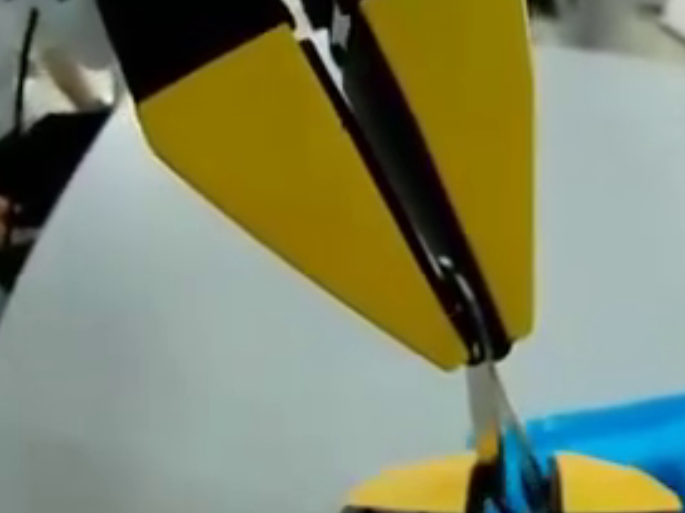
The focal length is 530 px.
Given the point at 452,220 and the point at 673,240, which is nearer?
the point at 452,220

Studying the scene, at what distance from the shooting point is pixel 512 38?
0.212 feet

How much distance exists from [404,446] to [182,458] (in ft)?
0.348

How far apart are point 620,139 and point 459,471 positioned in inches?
18.66

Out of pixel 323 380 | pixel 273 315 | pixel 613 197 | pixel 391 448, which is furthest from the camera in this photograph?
pixel 613 197

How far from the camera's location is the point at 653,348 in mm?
278

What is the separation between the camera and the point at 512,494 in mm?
101

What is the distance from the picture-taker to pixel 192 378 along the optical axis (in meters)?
0.272

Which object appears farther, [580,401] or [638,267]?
[638,267]

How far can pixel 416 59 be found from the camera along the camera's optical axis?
6.6 centimetres

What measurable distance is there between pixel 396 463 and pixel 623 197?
29.6 centimetres

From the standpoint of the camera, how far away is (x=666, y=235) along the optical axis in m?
0.356

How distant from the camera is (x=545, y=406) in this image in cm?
25.5

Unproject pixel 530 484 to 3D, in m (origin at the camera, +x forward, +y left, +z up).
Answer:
(0.099, -0.035, -0.048)

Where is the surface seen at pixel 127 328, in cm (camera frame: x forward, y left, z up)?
(29.4, 12.7, -4.3)

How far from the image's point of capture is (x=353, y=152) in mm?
68

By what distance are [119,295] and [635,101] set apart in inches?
22.32
